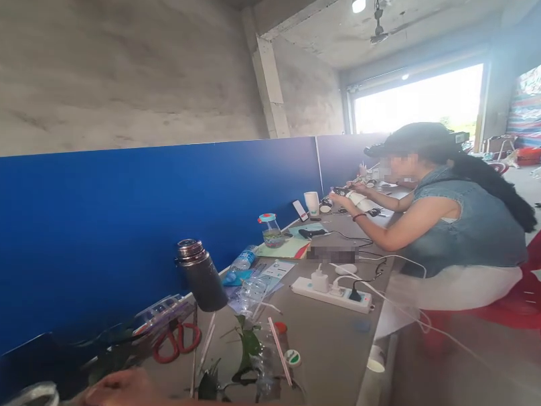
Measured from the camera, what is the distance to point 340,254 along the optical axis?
30.96 inches

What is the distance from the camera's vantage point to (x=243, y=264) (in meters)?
0.758

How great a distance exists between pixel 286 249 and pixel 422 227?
47.5 cm

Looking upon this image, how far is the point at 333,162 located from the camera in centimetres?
164.6

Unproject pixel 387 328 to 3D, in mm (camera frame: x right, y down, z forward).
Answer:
(620, 892, 1158)

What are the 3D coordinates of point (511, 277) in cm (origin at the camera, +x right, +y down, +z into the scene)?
(81.3, 33.7, 76.2)

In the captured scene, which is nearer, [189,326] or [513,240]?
[189,326]

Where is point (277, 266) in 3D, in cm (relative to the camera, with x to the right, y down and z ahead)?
(2.3, 29.9, 75.4)

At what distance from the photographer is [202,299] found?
0.558 metres

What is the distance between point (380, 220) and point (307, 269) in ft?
1.877

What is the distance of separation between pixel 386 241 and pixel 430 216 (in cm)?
17.0

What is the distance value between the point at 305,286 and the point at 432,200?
50.6 centimetres

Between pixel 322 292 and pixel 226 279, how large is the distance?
0.983ft

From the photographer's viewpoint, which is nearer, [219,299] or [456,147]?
[219,299]

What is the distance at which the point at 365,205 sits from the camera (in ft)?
3.066

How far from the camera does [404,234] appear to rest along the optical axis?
2.370 ft

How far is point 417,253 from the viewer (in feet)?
2.654

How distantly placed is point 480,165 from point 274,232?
0.760 metres

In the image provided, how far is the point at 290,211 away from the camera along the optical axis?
1.177 metres

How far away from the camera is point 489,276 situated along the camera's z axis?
730 mm
